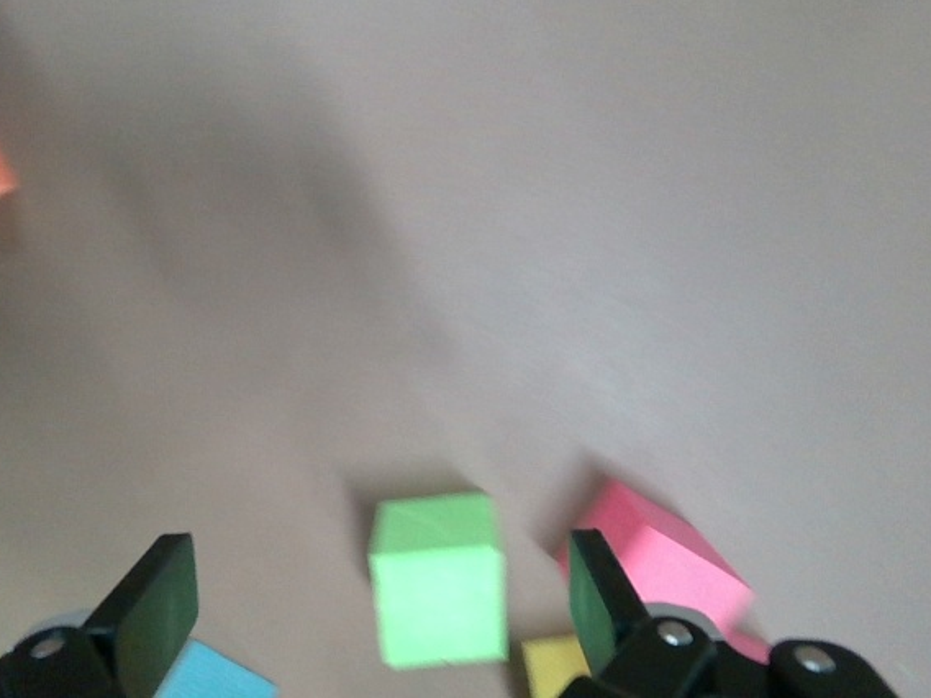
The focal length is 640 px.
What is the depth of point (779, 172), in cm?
33.3
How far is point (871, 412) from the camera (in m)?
0.350
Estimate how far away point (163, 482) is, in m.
0.357
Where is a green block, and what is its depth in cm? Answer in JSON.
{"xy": [438, 559], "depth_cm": 30.2}
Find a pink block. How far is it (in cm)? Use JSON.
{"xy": [671, 562], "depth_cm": 30.0}
